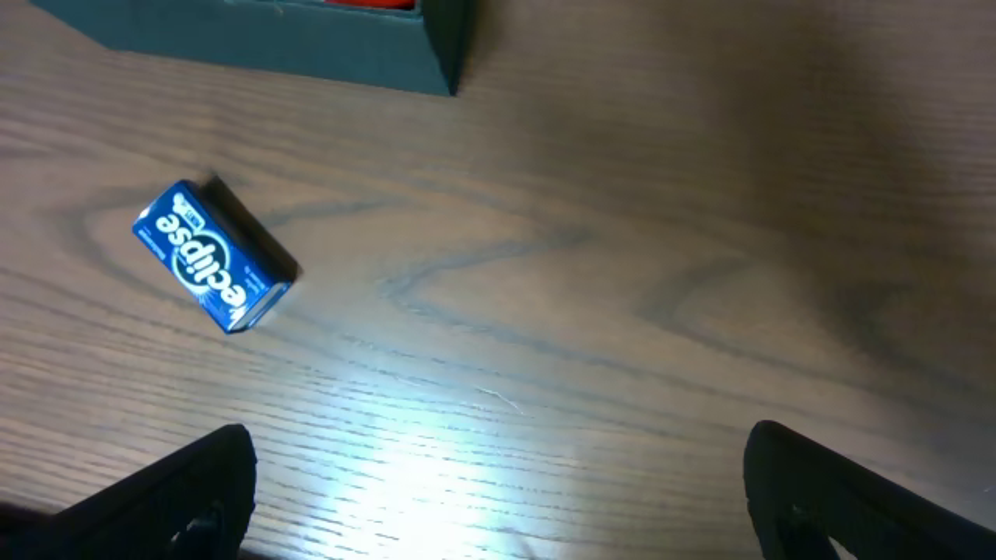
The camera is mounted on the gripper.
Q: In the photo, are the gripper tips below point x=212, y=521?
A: No.
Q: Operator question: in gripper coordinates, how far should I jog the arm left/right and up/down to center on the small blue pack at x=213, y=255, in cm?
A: To line the gripper up with the small blue pack at x=213, y=255 in its own frame, it should move 14.1 cm to the left and 2.3 cm down.
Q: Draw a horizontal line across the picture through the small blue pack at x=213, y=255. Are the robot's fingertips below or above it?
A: The robot's fingertips appear below the small blue pack at x=213, y=255 in the picture.
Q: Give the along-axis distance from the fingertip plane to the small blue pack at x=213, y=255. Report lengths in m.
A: Roughly 0.161 m.
